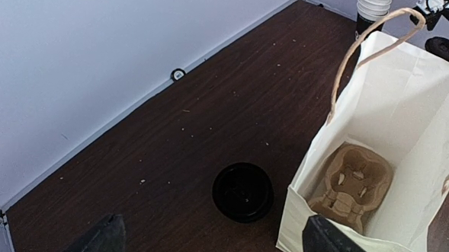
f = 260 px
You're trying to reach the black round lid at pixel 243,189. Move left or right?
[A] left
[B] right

B

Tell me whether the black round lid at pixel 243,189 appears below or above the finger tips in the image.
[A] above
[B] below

A

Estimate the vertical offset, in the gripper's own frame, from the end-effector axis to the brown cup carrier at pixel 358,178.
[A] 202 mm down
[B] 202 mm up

A

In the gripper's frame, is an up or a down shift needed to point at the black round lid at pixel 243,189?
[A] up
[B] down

B

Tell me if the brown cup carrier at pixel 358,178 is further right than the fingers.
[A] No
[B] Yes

B

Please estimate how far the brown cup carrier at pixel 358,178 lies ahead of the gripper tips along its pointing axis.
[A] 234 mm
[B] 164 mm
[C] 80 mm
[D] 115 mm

A

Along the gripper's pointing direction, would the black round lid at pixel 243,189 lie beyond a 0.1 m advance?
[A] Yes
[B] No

A

